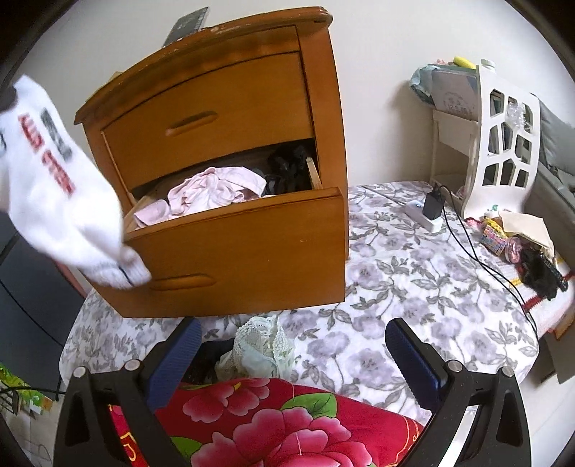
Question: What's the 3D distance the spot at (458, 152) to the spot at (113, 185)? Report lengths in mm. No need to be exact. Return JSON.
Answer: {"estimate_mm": 1141}

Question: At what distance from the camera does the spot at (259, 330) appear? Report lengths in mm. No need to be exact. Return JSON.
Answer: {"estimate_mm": 348}

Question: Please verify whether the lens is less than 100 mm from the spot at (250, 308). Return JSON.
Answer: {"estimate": false}

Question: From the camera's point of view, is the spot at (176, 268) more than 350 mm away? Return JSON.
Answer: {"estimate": false}

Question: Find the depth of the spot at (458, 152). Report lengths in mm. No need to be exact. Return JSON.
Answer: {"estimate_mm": 645}

